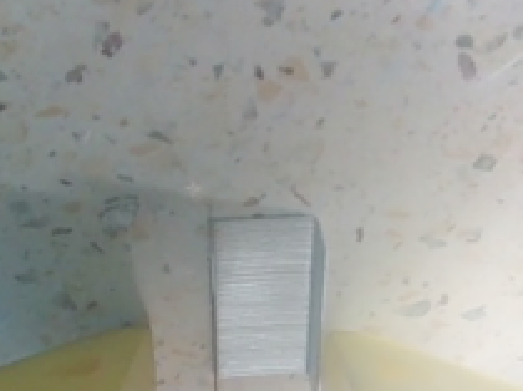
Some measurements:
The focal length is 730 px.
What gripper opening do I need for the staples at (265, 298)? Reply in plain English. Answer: Just about 0.013 meters.
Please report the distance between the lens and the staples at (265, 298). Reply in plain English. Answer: That's 0.088 meters.
